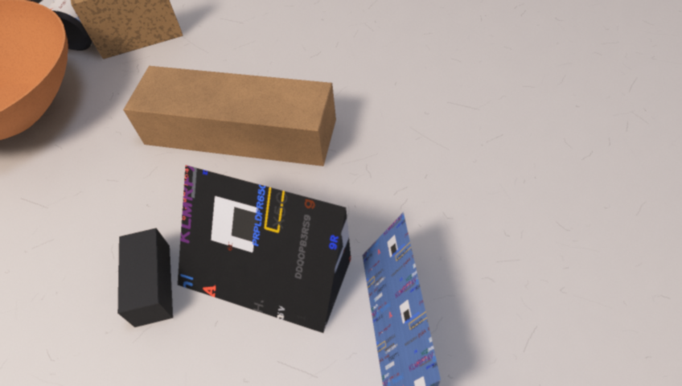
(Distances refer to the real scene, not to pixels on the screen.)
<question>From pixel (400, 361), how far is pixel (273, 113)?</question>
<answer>22.8 cm</answer>
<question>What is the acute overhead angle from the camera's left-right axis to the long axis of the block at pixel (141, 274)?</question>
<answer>77°</answer>
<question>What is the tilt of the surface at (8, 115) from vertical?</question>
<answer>19°</answer>
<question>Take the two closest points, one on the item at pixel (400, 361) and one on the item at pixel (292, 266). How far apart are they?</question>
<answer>0.9 cm</answer>
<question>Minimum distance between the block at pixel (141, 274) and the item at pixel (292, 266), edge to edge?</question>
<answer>0.4 cm</answer>
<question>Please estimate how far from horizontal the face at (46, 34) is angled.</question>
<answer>55°</answer>
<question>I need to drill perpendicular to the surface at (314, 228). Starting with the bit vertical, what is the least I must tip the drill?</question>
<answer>51°</answer>
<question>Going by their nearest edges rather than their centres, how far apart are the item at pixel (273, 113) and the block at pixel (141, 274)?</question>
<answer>10.1 cm</answer>
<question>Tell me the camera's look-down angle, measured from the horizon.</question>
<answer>56°</answer>
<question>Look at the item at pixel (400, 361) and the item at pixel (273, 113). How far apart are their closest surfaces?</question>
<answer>9.7 cm</answer>
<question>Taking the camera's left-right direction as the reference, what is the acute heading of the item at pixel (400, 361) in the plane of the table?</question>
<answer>83°</answer>
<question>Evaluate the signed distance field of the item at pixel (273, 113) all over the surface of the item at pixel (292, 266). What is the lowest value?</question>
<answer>7.0 cm</answer>
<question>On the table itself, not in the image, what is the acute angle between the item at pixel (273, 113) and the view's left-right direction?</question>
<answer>11°</answer>
